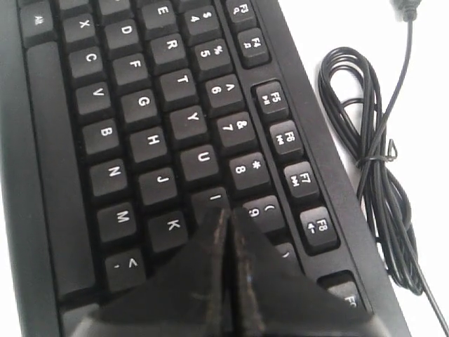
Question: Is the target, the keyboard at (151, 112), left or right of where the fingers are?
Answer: left

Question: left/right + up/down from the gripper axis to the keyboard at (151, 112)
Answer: 33 mm left / 37 mm up

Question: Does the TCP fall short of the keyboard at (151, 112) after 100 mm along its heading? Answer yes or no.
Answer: no

